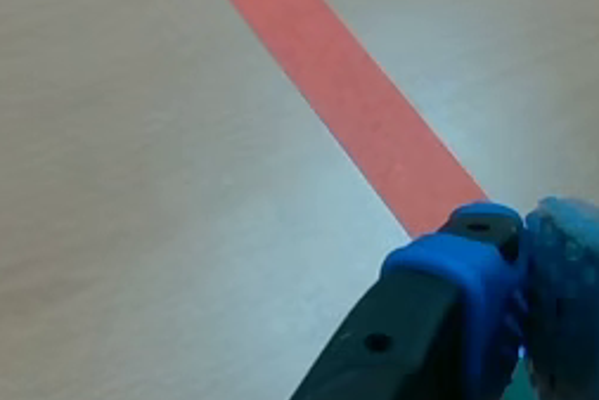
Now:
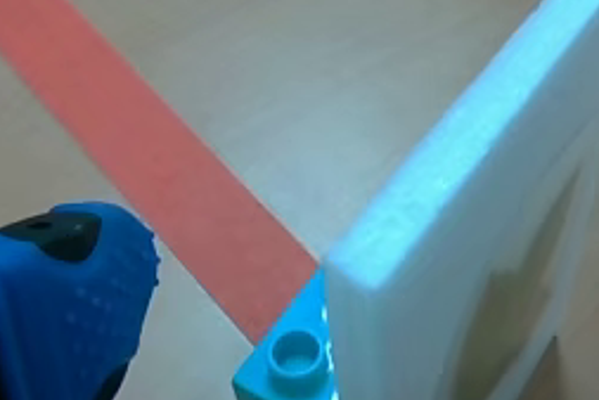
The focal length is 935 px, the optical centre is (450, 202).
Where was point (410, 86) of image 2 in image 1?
[594, 72]
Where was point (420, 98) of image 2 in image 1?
out of view
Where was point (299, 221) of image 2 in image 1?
[490, 181]
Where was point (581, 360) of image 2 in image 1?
out of view
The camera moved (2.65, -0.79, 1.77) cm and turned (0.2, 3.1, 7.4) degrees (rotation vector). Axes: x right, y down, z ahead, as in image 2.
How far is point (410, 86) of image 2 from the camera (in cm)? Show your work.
Same point in image 1: (594, 72)
Lens distortion: small
Corrected for the turn = (594, 72) rotated by (-0.2, -3.1, -7.4) degrees = (525, 62)
Shift in x = 525 − 410 = 115 px
Pixels from centre = 525 − 450 = 75 px
Depth = (focal length × move right − pixels from centre × move ahead) / shift = (935 × 2.65 − 75 × 1.77) / 115 = (2477.75 − 132.75) / 115 = 2345 / 115 = 20.4 cm
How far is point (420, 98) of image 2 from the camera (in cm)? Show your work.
Same point in image 1: out of view, so can't triangulate
Depth ≈ 20.3 cm
